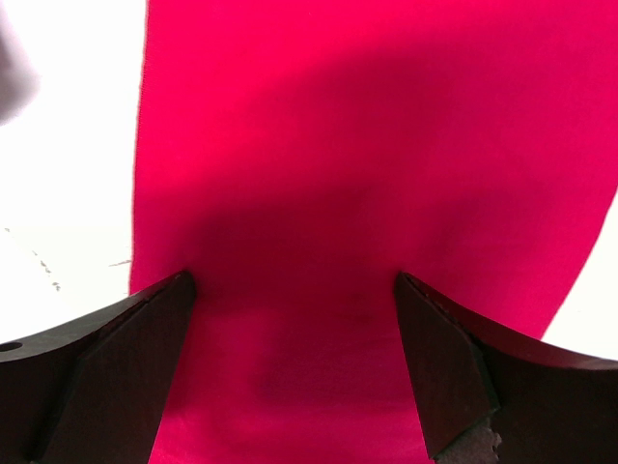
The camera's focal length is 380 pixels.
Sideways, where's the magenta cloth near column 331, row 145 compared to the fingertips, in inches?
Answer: right by 0.5 in
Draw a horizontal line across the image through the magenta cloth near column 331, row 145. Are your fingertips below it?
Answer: yes
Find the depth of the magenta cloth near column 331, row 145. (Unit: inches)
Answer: roughly 5.2 in
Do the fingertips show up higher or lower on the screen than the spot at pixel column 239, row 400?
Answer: higher
